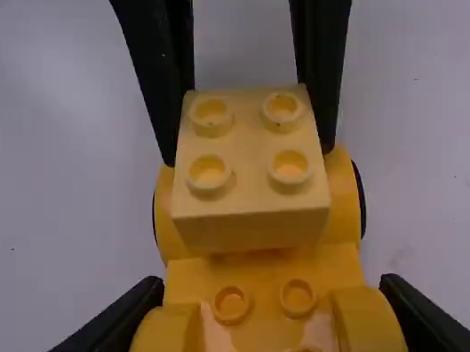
### How far should the hand move laterally to line up with the orange-yellow wheeled plastic chassis located at column 265, row 265?
left by 3 millimetres

### what depth is the orange-yellow wheeled plastic chassis located at column 265, row 265 at
approx. 90 millimetres

